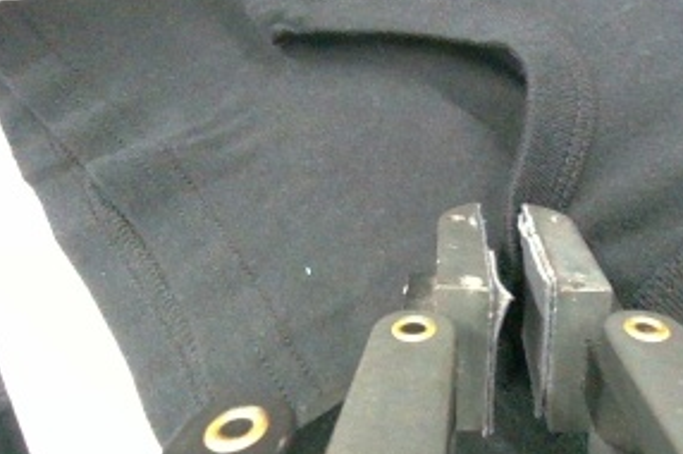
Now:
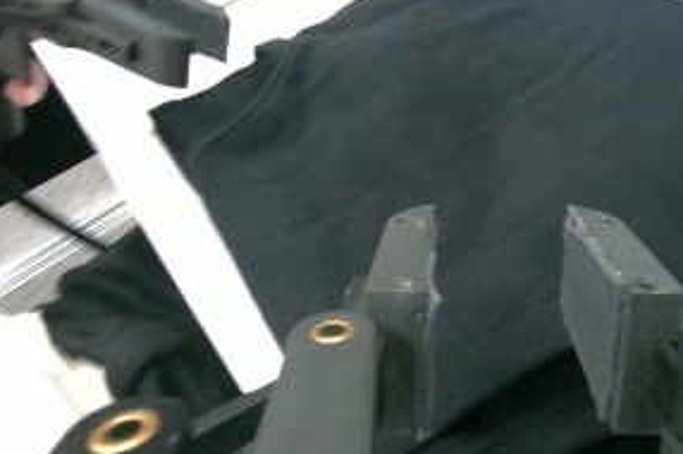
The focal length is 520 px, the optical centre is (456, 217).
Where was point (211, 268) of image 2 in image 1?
[46, 322]
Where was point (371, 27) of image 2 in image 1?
out of view
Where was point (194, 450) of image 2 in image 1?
on the gripper
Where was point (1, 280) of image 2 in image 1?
out of view
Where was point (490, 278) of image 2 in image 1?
hidden
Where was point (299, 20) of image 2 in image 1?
out of view
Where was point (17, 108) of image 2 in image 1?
out of view
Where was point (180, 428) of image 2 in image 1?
on the gripper
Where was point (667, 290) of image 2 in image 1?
on the gripper
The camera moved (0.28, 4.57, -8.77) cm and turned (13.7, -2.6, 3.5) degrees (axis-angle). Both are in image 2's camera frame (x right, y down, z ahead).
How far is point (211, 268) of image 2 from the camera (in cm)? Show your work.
In image 1: (46, 322)
Lens distortion: small
Without the rotation = (46, 322) rotated by (-13.7, 2.6, -3.5) degrees = (61, 481)
Shift in y = 481 - 268 = 213 px
Pixels from centre = 481 - 217 = 264 px
Depth = (focal length * move down - pixels from centre * move ahead) / shift = (520 * 4.57 - 264 * (-8.77)) / 213 = (2376.4 - (-2315.28)) / 213 = 4691.68 / 213 = 22.0 cm
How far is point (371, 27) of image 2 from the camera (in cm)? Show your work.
In image 1: out of view, so can't triangulate
Depth ~ 32.5 cm
